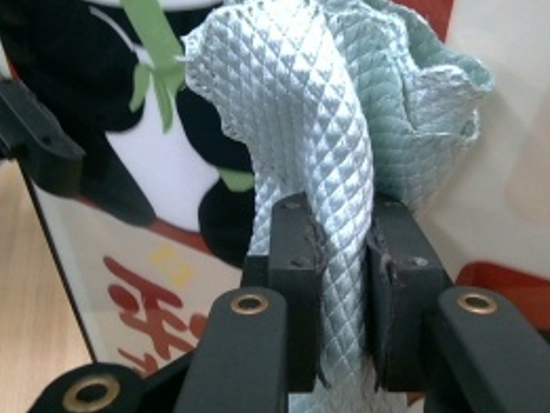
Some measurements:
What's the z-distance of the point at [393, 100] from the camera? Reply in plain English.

3.2 inches.

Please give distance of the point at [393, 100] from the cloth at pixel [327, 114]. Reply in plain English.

Estimated: 0.5 inches.

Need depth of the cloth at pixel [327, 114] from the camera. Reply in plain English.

Close to 3.2 inches.

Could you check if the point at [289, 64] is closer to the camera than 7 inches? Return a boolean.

True

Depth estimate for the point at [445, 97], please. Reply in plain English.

Its depth is about 3.0 inches.

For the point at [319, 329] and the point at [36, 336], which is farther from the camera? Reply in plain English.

The point at [36, 336] sits farther back.

